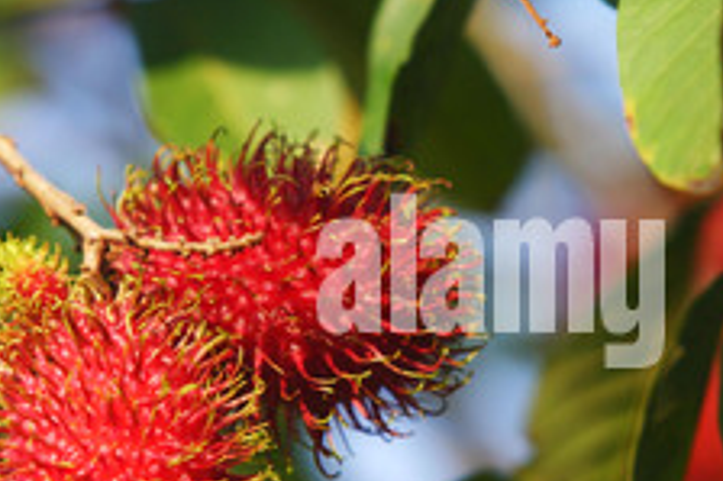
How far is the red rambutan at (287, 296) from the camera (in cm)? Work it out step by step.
Opposite edges: (162, 153), (430, 414)
Actual span ≈ 6.1 cm
Span in the image = √((430 − 162)² + (414 − 153)²) = 374 px
Focal length ≈ 3740 px
Distance from the camera = focal length × actual span / span in the image = 3740 × 6.1 / 374 = 61.0 cm
